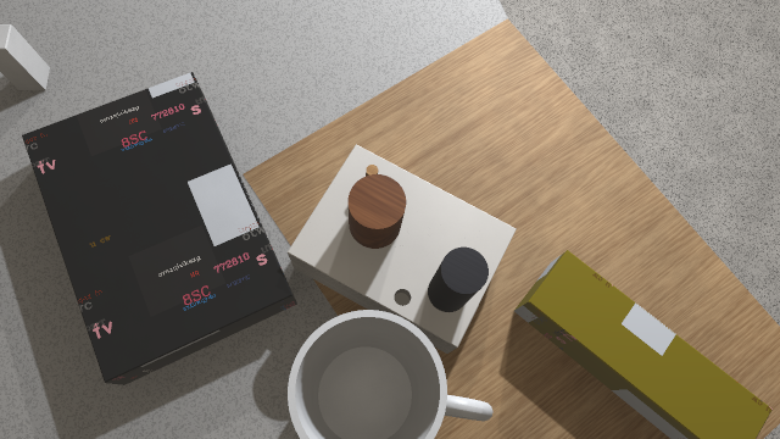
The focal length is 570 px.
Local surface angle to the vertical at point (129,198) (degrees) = 90 degrees
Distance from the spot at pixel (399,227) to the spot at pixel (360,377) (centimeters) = 11 cm
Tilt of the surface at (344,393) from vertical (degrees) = 90 degrees
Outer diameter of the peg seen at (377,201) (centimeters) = 3 cm
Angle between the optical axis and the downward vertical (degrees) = 19 degrees
